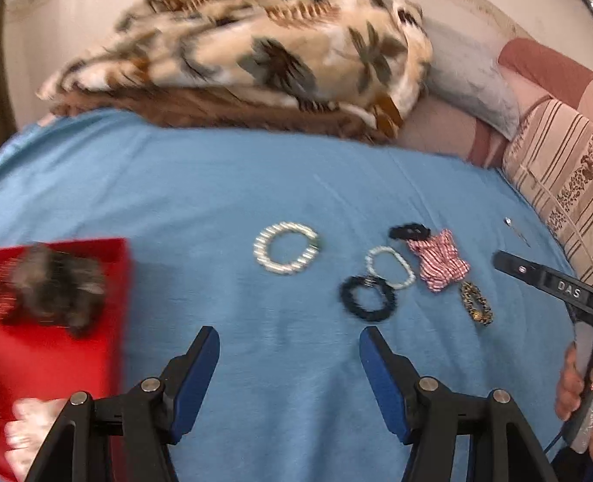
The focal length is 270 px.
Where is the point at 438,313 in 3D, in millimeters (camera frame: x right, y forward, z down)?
(160, 260, 78)

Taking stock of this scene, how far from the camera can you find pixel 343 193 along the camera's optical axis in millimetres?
378

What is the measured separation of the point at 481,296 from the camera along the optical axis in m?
0.281

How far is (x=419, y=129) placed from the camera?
56.0 cm

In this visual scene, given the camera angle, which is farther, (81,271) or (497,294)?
(497,294)

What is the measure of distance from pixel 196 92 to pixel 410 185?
437mm

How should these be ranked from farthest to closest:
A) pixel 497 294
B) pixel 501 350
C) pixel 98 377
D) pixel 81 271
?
pixel 497 294 → pixel 501 350 → pixel 81 271 → pixel 98 377

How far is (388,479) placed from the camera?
135 mm

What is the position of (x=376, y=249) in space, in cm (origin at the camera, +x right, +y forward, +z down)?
(9.6, 31.1, 0.9)

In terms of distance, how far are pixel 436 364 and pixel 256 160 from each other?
1.203ft

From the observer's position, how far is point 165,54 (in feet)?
1.209

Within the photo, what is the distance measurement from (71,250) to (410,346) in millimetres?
348

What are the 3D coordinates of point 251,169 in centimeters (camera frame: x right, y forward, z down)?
(-6.5, 38.2, -10.6)

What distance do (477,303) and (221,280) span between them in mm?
308

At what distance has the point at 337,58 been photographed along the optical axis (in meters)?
0.403

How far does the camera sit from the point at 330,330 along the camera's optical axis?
22.8cm

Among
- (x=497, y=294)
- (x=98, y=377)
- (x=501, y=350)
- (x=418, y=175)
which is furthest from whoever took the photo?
(x=418, y=175)

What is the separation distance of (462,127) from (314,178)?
1.621 ft

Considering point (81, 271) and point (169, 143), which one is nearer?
point (81, 271)

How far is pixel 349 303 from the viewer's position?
0.820 feet

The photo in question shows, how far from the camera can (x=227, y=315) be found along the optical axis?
0.220 meters

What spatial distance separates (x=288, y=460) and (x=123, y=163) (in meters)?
0.445

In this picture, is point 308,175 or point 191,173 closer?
point 191,173
